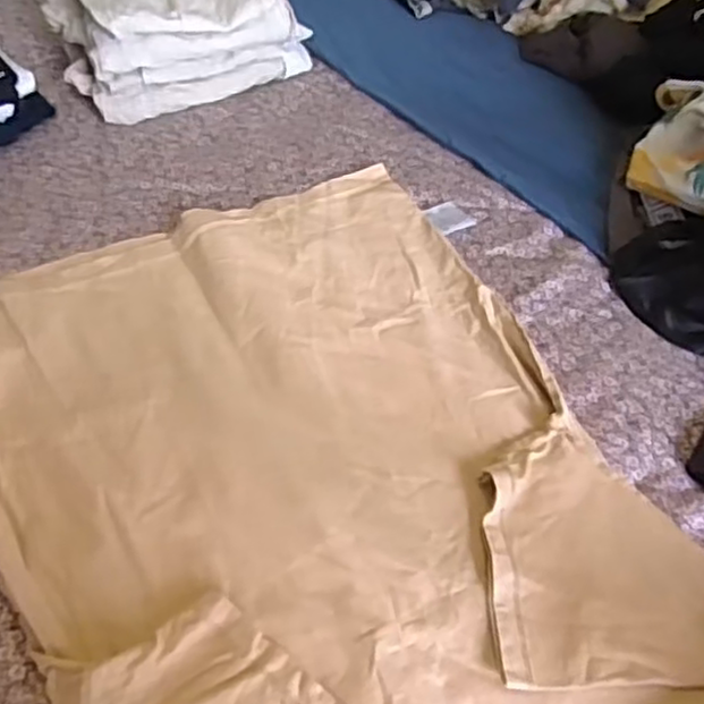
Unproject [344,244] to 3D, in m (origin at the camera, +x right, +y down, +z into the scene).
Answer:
(-0.008, -0.114, 0.796)

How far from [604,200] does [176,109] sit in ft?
1.70

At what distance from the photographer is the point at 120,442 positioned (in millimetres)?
635

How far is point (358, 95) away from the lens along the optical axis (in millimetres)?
971

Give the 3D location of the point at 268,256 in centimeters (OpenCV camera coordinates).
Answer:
(-8.3, -9.7, 76.4)

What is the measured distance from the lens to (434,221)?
0.83 metres

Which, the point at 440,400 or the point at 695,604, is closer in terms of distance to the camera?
the point at 695,604

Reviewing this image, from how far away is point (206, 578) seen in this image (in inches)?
22.75

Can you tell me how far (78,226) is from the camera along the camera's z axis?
78.8 centimetres

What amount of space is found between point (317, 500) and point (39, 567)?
0.20 metres

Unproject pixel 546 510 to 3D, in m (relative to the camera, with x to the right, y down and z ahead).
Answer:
(0.155, 0.123, 0.632)

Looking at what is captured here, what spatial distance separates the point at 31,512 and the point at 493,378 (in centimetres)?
39.5

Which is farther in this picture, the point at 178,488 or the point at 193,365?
the point at 193,365

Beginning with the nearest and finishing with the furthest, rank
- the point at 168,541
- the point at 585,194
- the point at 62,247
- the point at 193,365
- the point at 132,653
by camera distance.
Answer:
1. the point at 132,653
2. the point at 168,541
3. the point at 193,365
4. the point at 62,247
5. the point at 585,194

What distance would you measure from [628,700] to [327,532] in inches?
9.24

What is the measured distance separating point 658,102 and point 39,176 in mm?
724

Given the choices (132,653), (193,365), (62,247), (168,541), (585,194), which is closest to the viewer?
(132,653)

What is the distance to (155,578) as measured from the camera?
22.65 inches

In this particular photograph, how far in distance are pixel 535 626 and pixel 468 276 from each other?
1.105 ft

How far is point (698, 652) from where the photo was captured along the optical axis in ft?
1.89

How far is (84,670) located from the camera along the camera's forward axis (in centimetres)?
51.5

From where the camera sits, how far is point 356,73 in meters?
0.99
